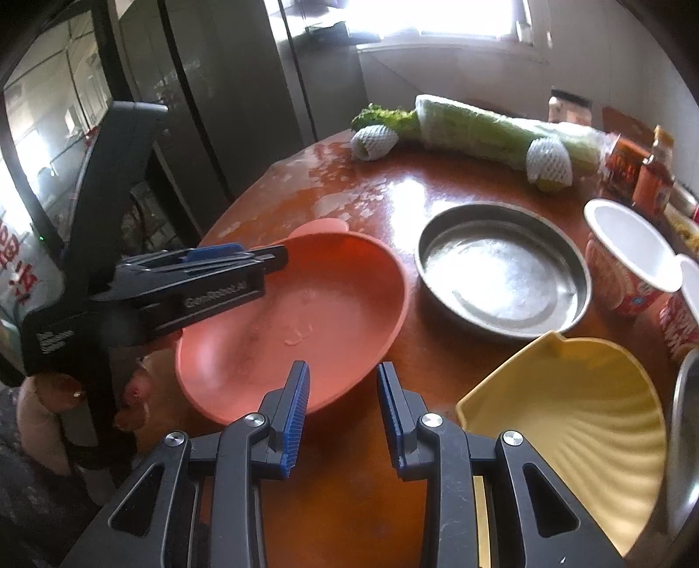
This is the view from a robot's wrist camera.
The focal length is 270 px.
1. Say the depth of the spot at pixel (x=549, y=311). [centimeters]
Approximately 15 centimeters.
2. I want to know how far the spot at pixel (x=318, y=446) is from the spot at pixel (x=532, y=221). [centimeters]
Approximately 24 centimeters.
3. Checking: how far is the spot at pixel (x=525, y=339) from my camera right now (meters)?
Approximately 0.12 meters.
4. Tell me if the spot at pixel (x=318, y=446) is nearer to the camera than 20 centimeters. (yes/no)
Yes.
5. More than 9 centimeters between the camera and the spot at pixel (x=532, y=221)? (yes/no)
Yes.
